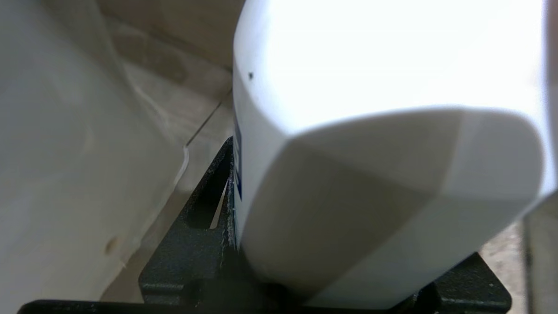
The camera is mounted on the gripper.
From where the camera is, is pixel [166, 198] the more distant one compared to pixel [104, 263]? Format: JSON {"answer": true}
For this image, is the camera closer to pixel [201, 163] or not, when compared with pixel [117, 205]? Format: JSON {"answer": false}
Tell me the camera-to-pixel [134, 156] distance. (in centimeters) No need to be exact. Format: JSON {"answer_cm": 27}
